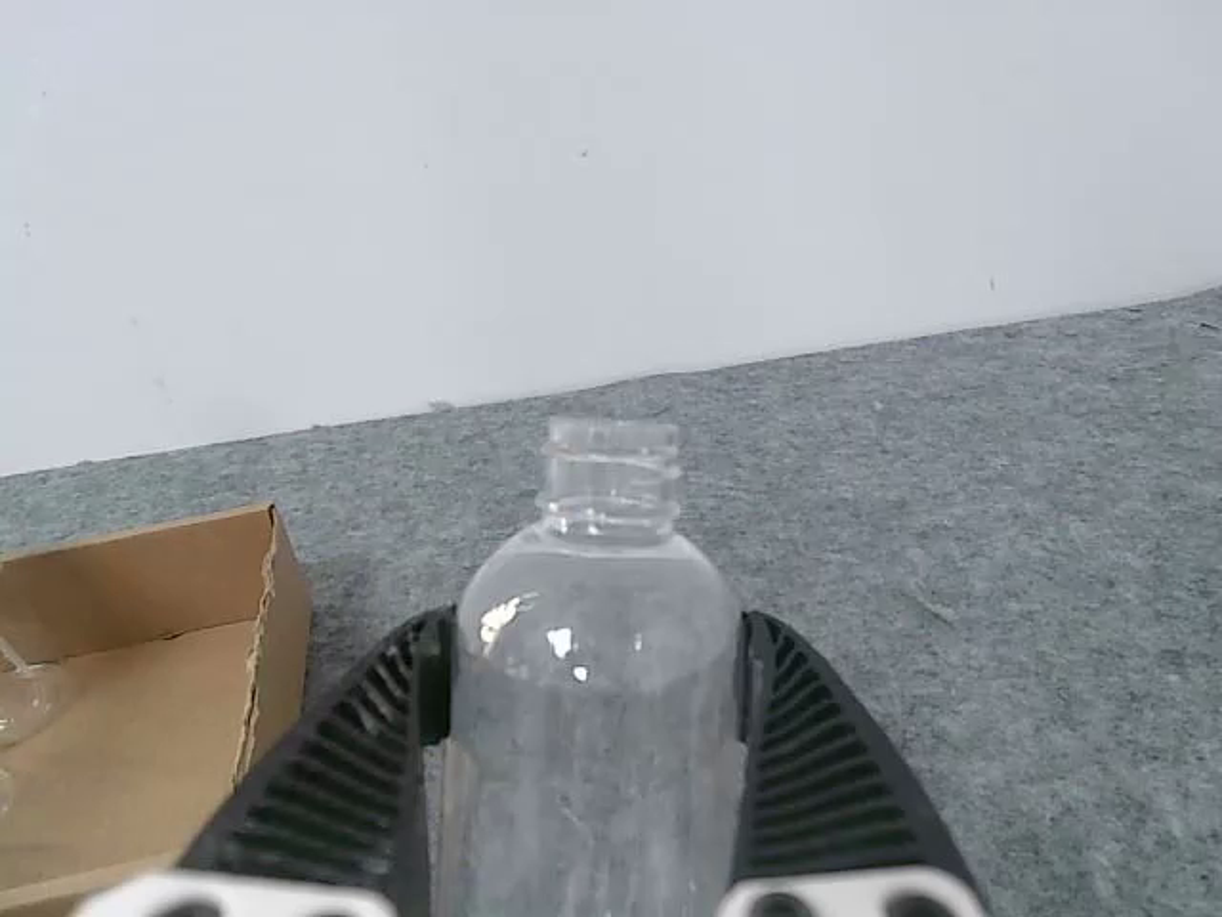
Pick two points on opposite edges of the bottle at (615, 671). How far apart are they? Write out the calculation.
True size ≈ 3.8 cm
Edge pixels: (456, 665), (733, 677)
Apparent size = √((733 − 456)² + (677 − 665)²) = 277 px
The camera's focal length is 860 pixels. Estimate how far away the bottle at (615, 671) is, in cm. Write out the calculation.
Distance from the camera = focal length × true size / apparent size = 860 × 3.8 / 277 = 11.8 cm
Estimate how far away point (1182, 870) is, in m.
0.212
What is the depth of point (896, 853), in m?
0.081
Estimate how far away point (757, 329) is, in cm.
47.5
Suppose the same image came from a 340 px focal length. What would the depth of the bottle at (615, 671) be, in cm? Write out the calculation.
Distance from the camera = focal length × true size / apparent size = 340 × 3.8 / 277 = 4.7 cm
